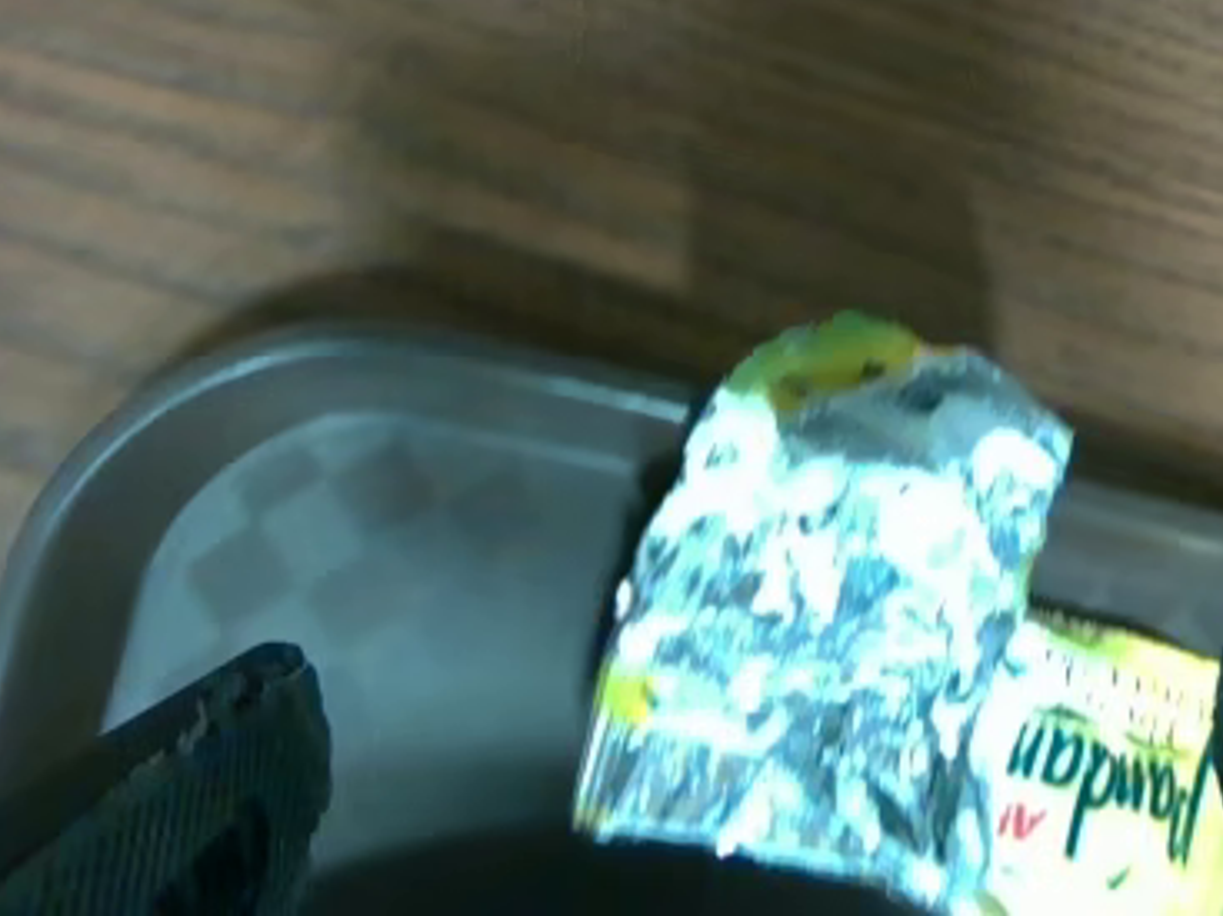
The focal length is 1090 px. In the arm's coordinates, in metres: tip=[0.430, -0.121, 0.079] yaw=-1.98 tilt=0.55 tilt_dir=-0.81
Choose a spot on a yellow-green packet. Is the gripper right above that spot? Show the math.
Yellow-green packet: pixel (1091, 751)
Going straight down, the gripper lands at: (651, 572)
Error right in the picture ≈ 0.076 m
Error up in the picture ≈ -0.034 m
Picture right, in the arm's axes = (cos(yaw), sin(yaw)) = (cos(-1.98), sin(-1.98)) = (-0.398, -0.917)
Picture up, in the arm's axes = (-sin(yaw), cos(yaw)) = (0.917, -0.398)
Move = error right × picture right + error up × picture up = 0.076 × (-0.398, -0.917) + (-0.034) × (0.917, -0.398) = (-0.061, -0.056) m
Goal = tip + move = (0.430, -0.121) + (-0.061, -0.056) = (0.369, -0.177) m
Distance to move = √((-0.061)² + (-0.056)²) = 0.083 m
Lined up (within 0.02 m)? 0.083 ≥ 0.02, so no
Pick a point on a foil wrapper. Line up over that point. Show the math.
Foil wrapper: pixel (824, 594)
Going straight down, the gripper lands at: (651, 572)
Error right in the picture ≈ 0.023 m
Error up in the picture ≈ -0.002 m
Picture right, in the arm's axes = (cos(yaw), sin(yaw)) = (cos(-1.98), sin(-1.98)) = (-0.398, -0.917)
Picture up, in the arm's axes = (-sin(yaw), cos(yaw)) = (0.917, -0.398)
Move = error right × picture right + error up × picture up = 0.023 × (-0.398, -0.917) + (-0.002) × (0.917, -0.398) = (-0.011, -0.020) m
Goal = tip + move = (0.430, -0.121) + (-0.011, -0.020) = (0.419, -0.141) m
Distance to move = √((-0.011)² + (-0.020)²) = 0.023 m
Already lined up (within 0.02 m)? 0.023 ≥ 0.02, so no
